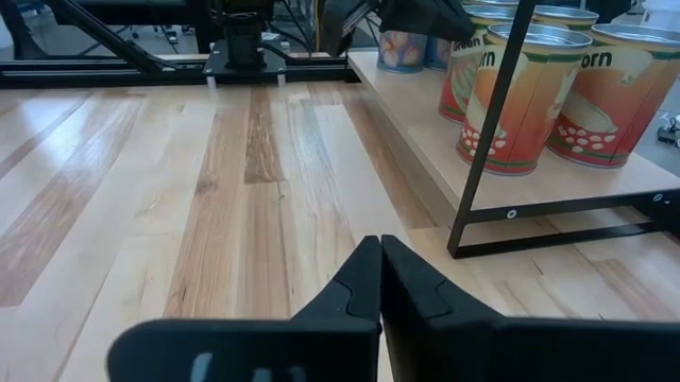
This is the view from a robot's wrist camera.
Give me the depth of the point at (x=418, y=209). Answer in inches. 12.1 in
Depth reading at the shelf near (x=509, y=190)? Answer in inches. 10.2 in
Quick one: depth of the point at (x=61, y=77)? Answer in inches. 19.8 in
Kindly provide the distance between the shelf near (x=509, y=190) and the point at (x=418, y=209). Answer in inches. 3.1 in
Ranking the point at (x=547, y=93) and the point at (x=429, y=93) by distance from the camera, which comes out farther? the point at (x=429, y=93)
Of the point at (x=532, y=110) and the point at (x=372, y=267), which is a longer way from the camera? the point at (x=532, y=110)
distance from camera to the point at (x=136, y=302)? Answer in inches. 8.6 in
